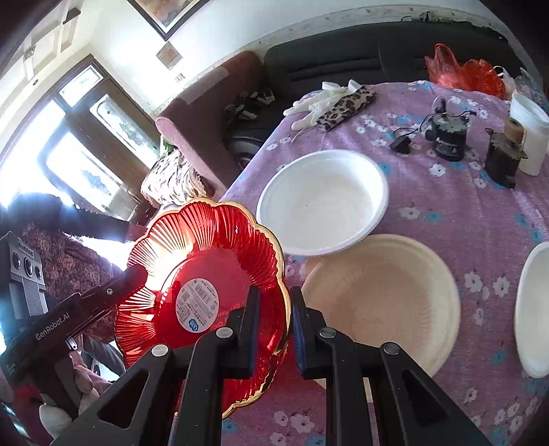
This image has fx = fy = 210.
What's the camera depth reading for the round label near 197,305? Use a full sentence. Relative to the camera, the round label near 197,305 sits at a depth of 15.2 centimetres.
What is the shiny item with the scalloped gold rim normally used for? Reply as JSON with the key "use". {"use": "serving or holding food"}
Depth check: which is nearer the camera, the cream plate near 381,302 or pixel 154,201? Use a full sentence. Between the cream plate near 381,302 and pixel 154,201, the lens is nearest to the cream plate near 381,302.
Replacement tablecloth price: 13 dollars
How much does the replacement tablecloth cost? 13 dollars
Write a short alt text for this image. Black gripper fingers reach toward dishes on a table with a purple floral cloth.
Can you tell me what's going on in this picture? A gripper is next to a red dish with a gold edge, over a flowery tablecloth with pale bowls or plates and some small dark gadgets on it.
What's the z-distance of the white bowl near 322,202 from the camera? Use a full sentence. The distance from the camera to the white bowl near 322,202 is 27.4 centimetres.
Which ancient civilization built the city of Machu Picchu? Machu Picchu was built by the Inca.
